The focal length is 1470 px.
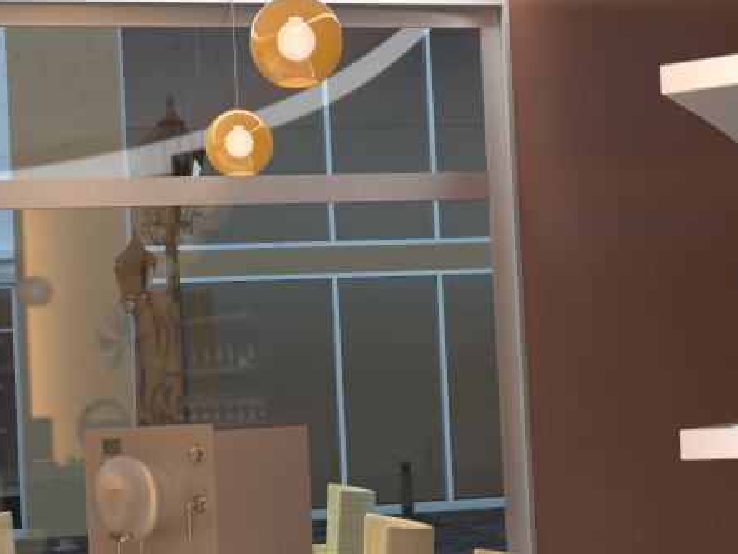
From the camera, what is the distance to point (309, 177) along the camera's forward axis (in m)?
7.56

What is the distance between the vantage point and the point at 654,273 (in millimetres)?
5787

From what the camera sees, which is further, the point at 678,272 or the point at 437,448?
the point at 437,448

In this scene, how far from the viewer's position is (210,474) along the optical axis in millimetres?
2244

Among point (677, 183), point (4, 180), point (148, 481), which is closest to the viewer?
point (148, 481)

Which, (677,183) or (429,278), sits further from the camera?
(429,278)

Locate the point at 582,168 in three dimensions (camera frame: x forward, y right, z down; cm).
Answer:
(667, 96, -49)

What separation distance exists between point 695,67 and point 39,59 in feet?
19.9

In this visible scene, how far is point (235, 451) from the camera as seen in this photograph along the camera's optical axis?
2.29m

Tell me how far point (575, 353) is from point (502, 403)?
2.97 feet

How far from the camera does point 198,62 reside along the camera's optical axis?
7517mm

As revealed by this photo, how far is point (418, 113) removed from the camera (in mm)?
7708

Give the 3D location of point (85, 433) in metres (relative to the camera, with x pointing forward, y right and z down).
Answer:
(2.39, -0.46, 0.25)

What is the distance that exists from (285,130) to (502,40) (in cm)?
125

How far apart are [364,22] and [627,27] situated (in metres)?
1.99

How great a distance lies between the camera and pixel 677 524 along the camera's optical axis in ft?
18.3

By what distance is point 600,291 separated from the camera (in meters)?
6.47

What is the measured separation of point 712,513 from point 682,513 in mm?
343

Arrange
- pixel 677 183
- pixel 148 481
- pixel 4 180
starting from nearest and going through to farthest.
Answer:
pixel 148 481 < pixel 677 183 < pixel 4 180

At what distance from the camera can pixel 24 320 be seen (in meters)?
7.23

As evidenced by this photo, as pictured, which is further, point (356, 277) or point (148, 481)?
point (356, 277)

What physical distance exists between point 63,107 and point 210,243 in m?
0.97

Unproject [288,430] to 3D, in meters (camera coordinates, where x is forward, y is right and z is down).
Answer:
(2.41, -0.13, 0.25)
